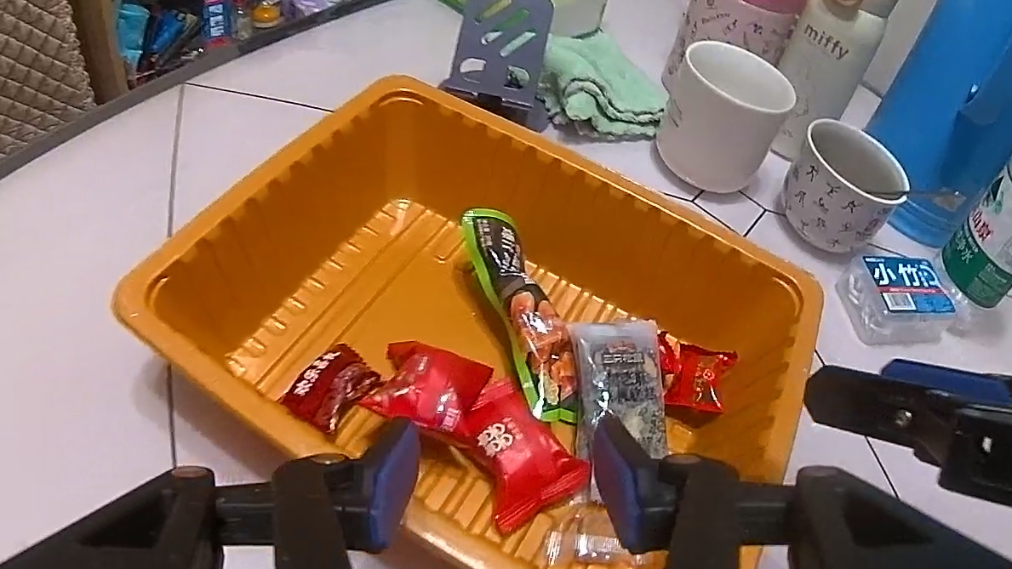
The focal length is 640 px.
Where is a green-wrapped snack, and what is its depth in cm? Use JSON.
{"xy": [541, 349], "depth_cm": 29.3}
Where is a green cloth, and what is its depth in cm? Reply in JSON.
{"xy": [593, 89], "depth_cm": 43.5}
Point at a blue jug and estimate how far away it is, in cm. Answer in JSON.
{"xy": [929, 112], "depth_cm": 40.8}
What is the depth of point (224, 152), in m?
0.388
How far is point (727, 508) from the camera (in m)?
0.085
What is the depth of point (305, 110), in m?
0.430
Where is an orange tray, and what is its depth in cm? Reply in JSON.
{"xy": [338, 242], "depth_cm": 34.6}
